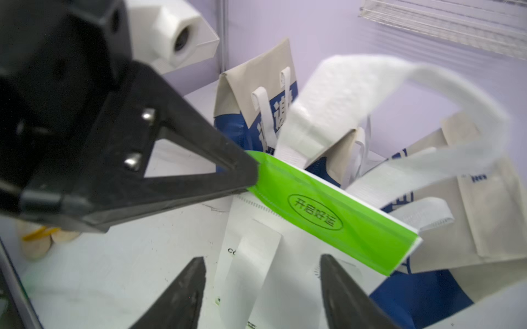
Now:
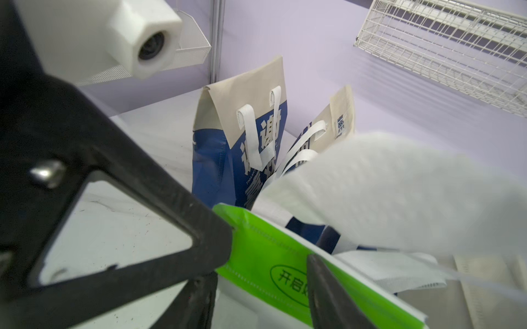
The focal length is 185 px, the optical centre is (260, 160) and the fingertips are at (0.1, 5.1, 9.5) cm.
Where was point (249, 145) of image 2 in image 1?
[265, 125]
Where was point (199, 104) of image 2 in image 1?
[218, 90]
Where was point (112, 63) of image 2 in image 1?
[154, 57]
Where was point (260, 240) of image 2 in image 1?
[279, 175]
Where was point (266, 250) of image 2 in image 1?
[284, 182]
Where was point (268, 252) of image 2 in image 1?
[286, 185]
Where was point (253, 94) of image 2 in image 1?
[265, 77]
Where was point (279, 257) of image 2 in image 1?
[295, 188]
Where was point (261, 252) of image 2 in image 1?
[280, 184]
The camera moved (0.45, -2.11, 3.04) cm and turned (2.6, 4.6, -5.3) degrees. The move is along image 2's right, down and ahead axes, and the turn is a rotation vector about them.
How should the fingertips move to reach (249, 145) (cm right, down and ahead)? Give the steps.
Same point in image 1: (265, 125)
Lens distortion: small, but non-square pixels can throw off triangulation
Estimated depth ≈ 29.4 cm
Right of the camera = (x − centre x) × depth / focal length = (249 − 260) × 29.4 / 185 = -1.7 cm
Down from the camera = (y − centre y) × depth / focal length = (145 − 160) × 29.4 / 185 = -2.4 cm
From the fingertips = (right, down, depth) − fingertips = (-1.7, -2.4, 29.4) − (0.1, 5.1, 9.5) = (-1.8, -7.5, 19.9) cm
Would closing now pinch that exact spot? no
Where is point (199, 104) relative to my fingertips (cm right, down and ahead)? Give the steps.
Same point in image 1: (218, 90)
Lens distortion: small
Corrected for the turn = (218, 90) rotated by (-2.6, -4.6, 5.3) degrees = (209, 94)
Shift in x = 209 − 199 = 10 px
Pixels from centre = 209 − 260 = -51 px
Depth = (focal length × move right − pixels from centre × move ahead) / shift = (185 × 0.45 − (-51) × 3.04) / 10 = (83.25 − (-155.04)) / 10 = 238.29 / 10 = 23.8 cm
Right of the camera ≈ -7.9 cm
Down from the camera ≈ -6.8 cm
From the fingertips = (right, down, depth) − fingertips = (-7.9, -6.8, 23.8) − (0.1, 5.1, 9.5) = (-8.0, -11.9, 14.3) cm
Would closing now pinch that exact spot? no
